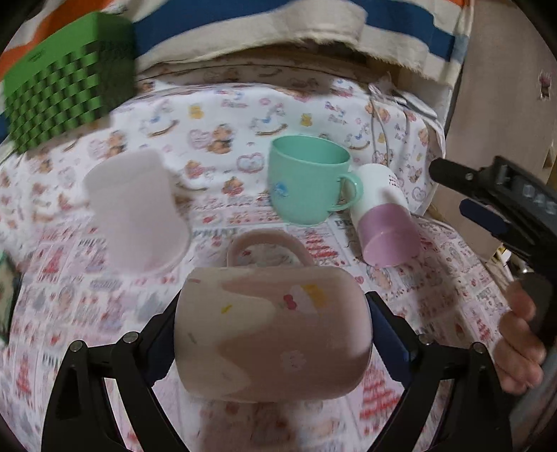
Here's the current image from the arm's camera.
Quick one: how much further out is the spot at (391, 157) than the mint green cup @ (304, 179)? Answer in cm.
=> My estimate is 10.8 cm.
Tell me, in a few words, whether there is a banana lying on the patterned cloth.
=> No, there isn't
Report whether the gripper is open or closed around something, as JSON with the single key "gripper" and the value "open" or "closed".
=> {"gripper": "closed"}
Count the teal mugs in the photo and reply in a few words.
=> One teal mug
